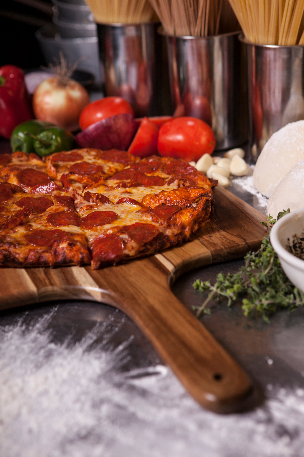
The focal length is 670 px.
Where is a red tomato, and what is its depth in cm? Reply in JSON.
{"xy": [185, 139], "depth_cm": 86.9}
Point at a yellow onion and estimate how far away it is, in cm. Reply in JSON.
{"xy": [60, 101], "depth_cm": 99.7}
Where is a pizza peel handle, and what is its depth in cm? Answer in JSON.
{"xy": [176, 333], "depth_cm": 59.2}
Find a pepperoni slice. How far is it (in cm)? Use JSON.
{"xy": [45, 237], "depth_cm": 67.9}
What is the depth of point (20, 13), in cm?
129.6
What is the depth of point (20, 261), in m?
0.66
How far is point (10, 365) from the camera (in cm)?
59.6
